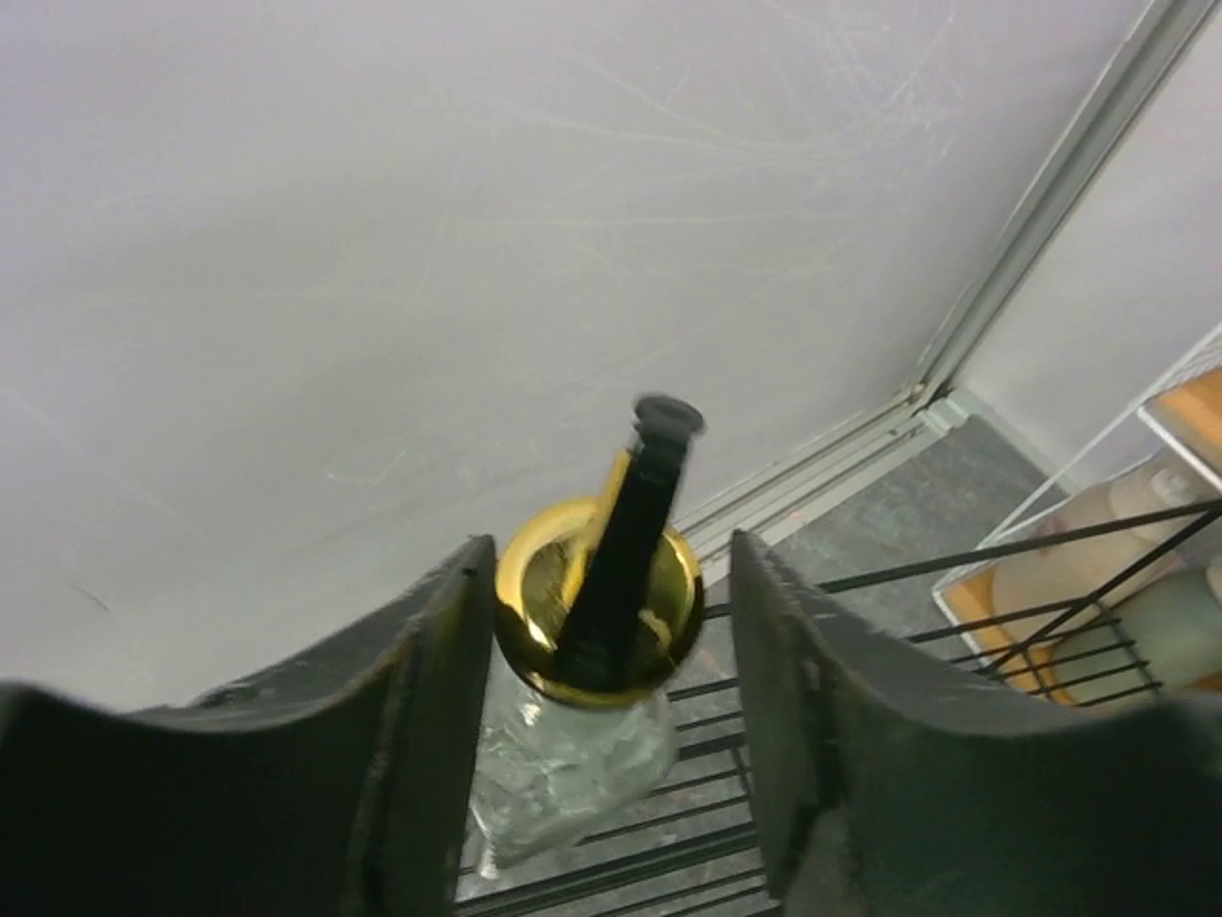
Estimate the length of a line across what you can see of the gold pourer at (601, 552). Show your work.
Real size ≈ 3.6 cm
Opposite edges: (505, 552), (692, 552)
Size in the image = 692 - 505 = 187 px
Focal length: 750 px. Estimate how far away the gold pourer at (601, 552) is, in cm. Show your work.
Distance from the camera = focal length * real size / size in the image = 750 * 3.6 / 187 = 14.4 cm
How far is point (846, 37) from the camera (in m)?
0.34
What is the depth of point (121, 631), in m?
0.34
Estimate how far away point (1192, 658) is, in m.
0.45
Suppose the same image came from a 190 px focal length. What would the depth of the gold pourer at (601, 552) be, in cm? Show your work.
Distance from the camera = focal length * real size / size in the image = 190 * 3.6 / 187 = 3.7 cm
